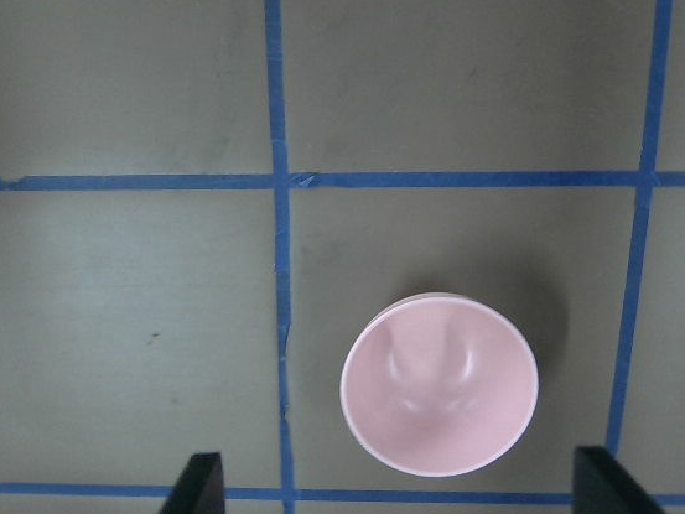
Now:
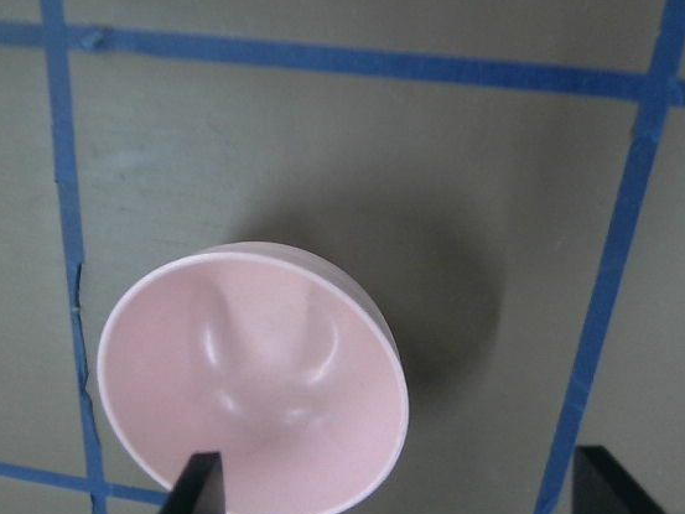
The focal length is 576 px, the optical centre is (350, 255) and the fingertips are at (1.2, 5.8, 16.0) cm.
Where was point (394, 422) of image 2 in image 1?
[528, 391]
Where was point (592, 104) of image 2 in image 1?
[609, 191]
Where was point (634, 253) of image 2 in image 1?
[645, 275]
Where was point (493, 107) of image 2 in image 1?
[552, 198]
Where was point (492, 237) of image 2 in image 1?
[559, 275]
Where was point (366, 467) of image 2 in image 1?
[508, 427]
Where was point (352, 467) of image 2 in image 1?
[499, 430]
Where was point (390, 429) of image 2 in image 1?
[525, 397]
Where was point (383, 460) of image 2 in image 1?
[522, 418]
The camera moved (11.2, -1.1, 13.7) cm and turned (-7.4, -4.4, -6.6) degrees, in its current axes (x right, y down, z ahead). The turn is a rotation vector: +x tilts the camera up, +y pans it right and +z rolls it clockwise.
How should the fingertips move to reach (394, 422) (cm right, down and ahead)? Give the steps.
In image 1: (528, 391)
Lens distortion: small
With the camera's turn undone = (528, 391) rotated by (7.4, 4.4, 6.6) degrees = (560, 339)
Disparity in x = 560 - 394 = 166 px
Pixels from centre = 560 - 350 = 210 px
Depth = (focal length * move right - pixels from centre * move ahead) / disparity = (576 * 11.2 - 210 * 13.7) / 166 = (6451.2 - 2877) / 166 = 3574.2 / 166 = 21.5 cm
Right of the camera = (x - centre x) * depth / focal length = (394 - 350) * 21.5 / 576 = 1.6 cm
Down from the camera = (y - centre y) * depth / focal length = (422 - 255) * 21.5 / 576 = 6.2 cm
Offset = (right, down, depth) - fingertips = (1.6, 6.2, 21.5) - (1.2, 5.8, 16.0) = (0.4, 0.4, 5.5) cm
Would closing now pinch that exact spot? no
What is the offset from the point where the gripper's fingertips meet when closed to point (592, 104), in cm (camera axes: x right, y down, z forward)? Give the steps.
In image 1: (609, 191)
Lens distortion: small
With the camera's turn undone = (609, 191) rotated by (7.4, 4.4, 6.6) degrees = (681, 145)
Disparity in x = 681 - 592 = 89 px
Pixels from centre = 681 - 350 = 331 px
Depth = (focal length * move right - pixels from centre * move ahead) / disparity = (576 * 11.2 - 331 * 13.7) / 89 = (6451.2 - 4534.7) / 89 = 1916.5 / 89 = 21.5 cm
Right of the camera = (x - centre x) * depth / focal length = (592 - 350) * 21.5 / 576 = 9.0 cm
Down from the camera = (y - centre y) * depth / focal length = (104 - 255) * 21.5 / 576 = -5.6 cm
Offset = (right, down, depth) - fingertips = (9.0, -5.6, 21.5) - (1.2, 5.8, 16.0) = (7.8, -11.4, 5.5) cm
Would closing now pinch that exact spot? no
